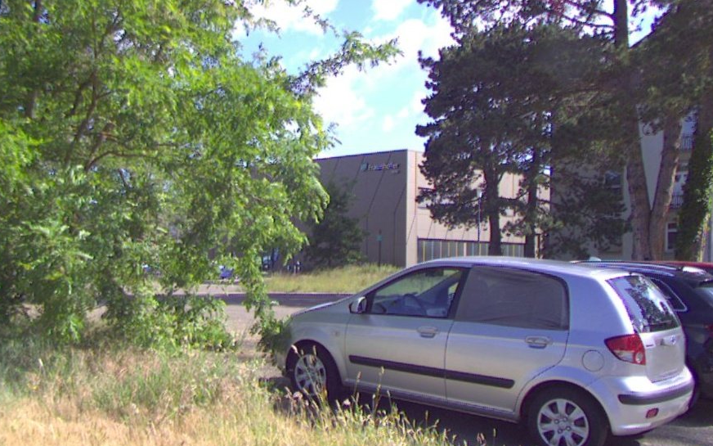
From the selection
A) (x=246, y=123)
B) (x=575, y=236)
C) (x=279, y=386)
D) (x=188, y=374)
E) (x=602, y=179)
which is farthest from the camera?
(x=602, y=179)

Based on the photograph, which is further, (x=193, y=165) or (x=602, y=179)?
(x=602, y=179)

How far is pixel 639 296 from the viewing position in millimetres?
7610

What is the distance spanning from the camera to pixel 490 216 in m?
51.4

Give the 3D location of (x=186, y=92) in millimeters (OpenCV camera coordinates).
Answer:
(-1703, -1270, 8059)

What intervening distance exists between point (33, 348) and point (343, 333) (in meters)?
3.22

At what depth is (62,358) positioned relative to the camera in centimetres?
767

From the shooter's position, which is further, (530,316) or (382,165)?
(382,165)

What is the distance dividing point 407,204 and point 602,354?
60.6m

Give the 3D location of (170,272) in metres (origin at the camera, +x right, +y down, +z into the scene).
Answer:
(-2.22, 0.58, 9.50)

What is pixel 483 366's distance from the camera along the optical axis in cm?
686

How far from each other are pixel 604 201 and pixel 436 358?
47819 millimetres

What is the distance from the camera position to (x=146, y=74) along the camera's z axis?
7.73 metres

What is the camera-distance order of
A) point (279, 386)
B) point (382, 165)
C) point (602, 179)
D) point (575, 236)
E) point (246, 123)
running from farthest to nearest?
point (382, 165) > point (602, 179) > point (575, 236) > point (279, 386) > point (246, 123)

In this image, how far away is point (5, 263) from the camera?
8.61 m

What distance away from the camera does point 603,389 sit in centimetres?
630

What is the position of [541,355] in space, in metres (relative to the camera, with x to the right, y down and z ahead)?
(1.41, 1.00, 6.62)

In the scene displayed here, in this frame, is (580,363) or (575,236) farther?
(575,236)

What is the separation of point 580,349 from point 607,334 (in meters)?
0.21

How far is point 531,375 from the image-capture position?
6.65 meters

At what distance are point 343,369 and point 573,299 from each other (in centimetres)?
221

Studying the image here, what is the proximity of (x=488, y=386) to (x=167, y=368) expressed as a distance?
9.33 feet

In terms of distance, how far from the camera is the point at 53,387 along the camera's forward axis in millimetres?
7176
